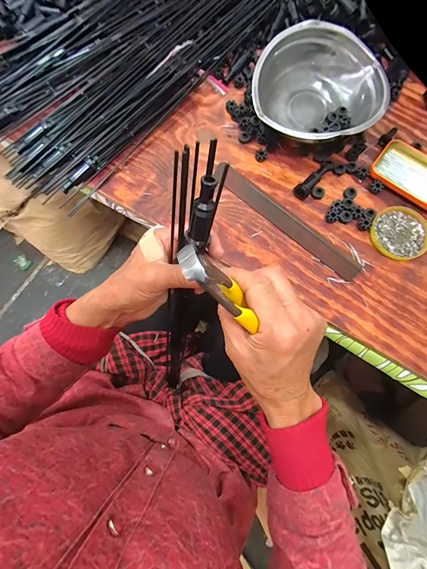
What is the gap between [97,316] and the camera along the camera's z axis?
300 mm

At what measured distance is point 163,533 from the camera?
0.216 m

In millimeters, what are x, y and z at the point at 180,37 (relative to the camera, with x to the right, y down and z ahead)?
(-59, -440, 530)

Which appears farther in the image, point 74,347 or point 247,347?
point 74,347

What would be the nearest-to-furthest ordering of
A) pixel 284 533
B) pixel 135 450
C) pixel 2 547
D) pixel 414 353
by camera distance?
pixel 2 547, pixel 284 533, pixel 135 450, pixel 414 353

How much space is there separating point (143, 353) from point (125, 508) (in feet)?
1.096

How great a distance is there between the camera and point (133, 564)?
0.188 m

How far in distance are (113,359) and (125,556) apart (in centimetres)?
33.6

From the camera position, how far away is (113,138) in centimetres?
49.1

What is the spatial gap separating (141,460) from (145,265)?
19.6cm

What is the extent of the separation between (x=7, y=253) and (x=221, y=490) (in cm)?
140.4

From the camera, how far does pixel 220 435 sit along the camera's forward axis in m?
0.457

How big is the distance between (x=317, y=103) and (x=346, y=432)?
75.6 centimetres

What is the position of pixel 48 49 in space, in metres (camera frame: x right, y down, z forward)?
(-0.285, -0.405, 0.514)

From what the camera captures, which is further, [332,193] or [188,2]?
[188,2]

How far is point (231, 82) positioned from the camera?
0.543 metres

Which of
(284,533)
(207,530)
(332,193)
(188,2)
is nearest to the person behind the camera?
(207,530)

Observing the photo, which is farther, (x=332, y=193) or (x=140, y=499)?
(x=332, y=193)

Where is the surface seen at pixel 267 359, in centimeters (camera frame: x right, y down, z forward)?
(4.2, 5.8, 23.2)

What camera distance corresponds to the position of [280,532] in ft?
0.877

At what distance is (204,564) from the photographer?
0.667 feet

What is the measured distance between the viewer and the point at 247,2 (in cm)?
54.3

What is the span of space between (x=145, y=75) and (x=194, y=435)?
60.1 centimetres
